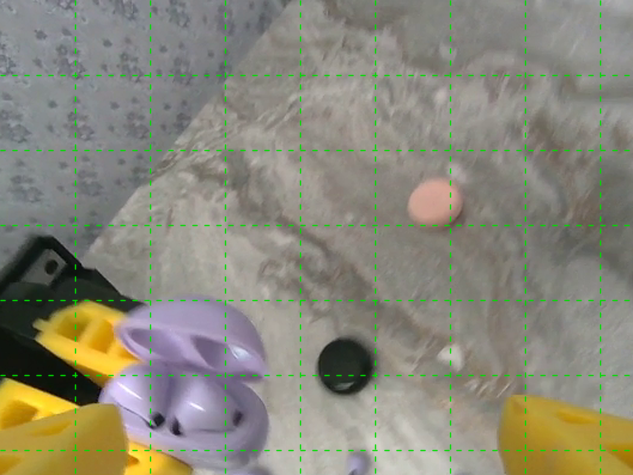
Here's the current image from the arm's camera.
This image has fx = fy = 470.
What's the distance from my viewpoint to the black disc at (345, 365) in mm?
388 mm
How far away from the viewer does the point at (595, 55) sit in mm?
455 mm
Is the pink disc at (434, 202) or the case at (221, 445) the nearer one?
The case
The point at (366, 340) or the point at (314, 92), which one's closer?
The point at (366, 340)
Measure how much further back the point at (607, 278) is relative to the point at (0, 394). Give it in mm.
211 mm
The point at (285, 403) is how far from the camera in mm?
413 mm
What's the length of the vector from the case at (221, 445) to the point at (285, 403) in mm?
306 mm
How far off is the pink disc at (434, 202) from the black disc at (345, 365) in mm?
167 mm
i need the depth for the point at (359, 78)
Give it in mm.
594 mm
